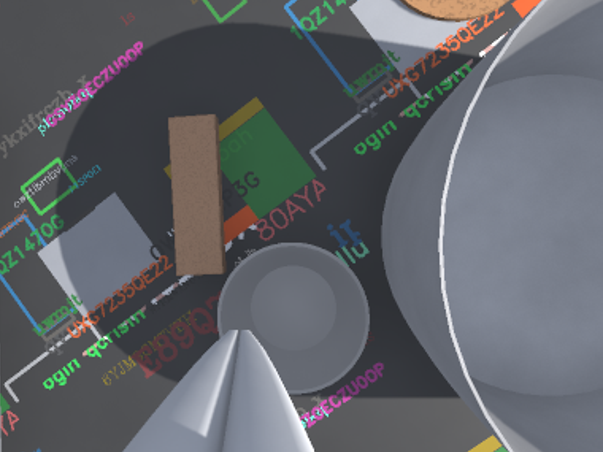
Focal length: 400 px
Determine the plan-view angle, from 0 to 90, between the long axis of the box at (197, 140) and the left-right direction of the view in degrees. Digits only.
87
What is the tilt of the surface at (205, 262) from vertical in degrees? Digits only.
90
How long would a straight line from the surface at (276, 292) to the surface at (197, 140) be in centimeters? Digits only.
11.1
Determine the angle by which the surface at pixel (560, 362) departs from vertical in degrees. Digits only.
90
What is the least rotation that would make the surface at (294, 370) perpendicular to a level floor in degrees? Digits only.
27
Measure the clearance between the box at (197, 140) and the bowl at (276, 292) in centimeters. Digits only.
1.4
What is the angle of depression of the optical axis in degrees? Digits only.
90
